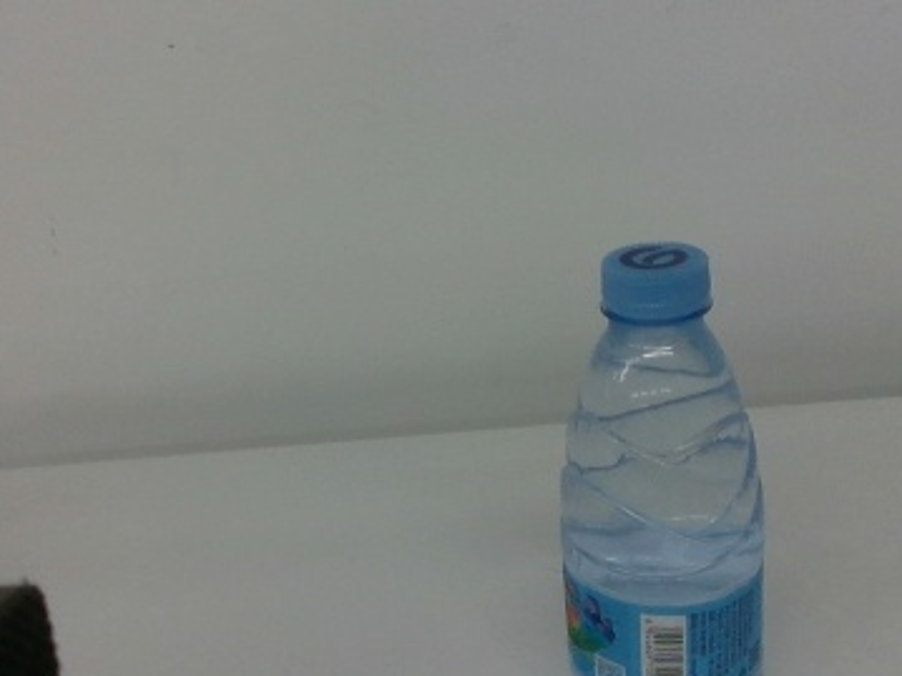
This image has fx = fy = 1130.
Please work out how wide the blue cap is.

About 30 millimetres

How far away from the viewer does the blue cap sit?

About 312 millimetres

